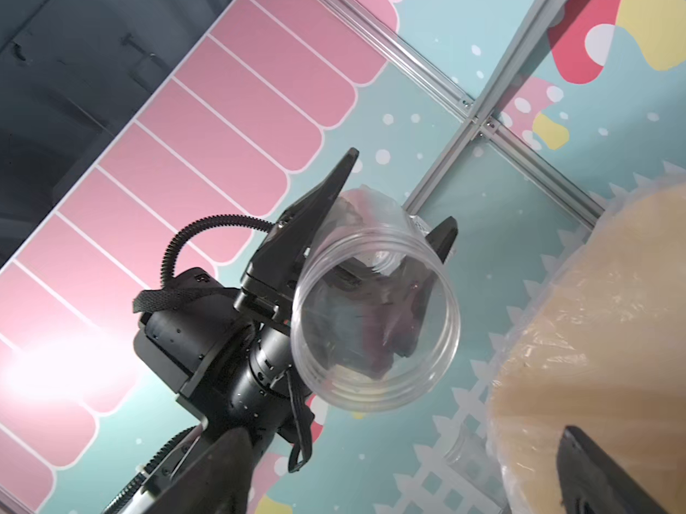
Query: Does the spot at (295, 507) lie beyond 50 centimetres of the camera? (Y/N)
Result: Y.
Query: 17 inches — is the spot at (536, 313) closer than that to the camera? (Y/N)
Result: Y.
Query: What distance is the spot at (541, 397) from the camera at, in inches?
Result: Approx. 10.4 inches.
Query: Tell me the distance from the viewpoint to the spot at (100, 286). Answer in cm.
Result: Approx. 75.6 centimetres.
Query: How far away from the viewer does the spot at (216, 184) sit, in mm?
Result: Approx. 746 millimetres.
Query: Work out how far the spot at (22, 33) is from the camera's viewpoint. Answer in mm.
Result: Approx. 2473 millimetres.
